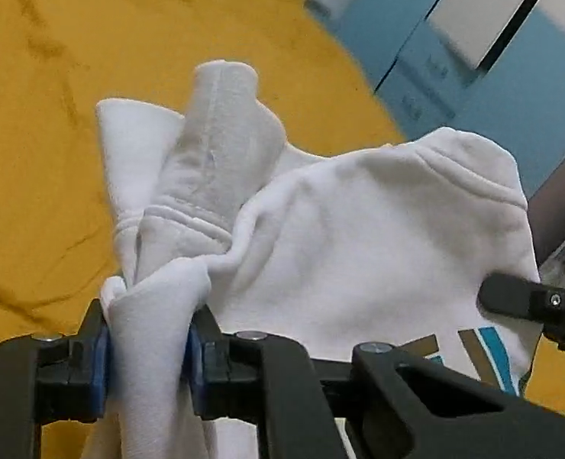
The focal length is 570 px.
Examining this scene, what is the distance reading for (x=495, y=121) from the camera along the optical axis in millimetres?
1762

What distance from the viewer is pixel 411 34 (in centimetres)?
209.2

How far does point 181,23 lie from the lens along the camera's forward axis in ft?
2.588

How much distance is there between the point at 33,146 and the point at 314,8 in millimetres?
1626

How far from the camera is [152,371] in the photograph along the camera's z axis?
126mm

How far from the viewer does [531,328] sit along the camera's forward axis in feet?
0.928

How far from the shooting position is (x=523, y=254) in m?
0.271

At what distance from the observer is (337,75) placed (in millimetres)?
1049

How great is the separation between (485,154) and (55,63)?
1.413 ft

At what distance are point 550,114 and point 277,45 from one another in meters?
1.069

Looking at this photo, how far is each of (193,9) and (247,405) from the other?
87.5cm

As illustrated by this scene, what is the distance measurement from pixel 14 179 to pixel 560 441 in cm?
38.5

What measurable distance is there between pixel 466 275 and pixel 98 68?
1.447ft

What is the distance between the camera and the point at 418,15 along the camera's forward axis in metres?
2.067

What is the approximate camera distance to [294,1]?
136.0 cm

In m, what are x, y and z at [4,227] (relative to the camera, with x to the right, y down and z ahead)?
(-0.176, 0.001, 0.334)

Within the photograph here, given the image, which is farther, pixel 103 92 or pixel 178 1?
pixel 178 1

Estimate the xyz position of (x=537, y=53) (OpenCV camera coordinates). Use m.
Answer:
(0.847, -0.526, 1.646)

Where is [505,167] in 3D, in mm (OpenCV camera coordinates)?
(113, -28, 270)
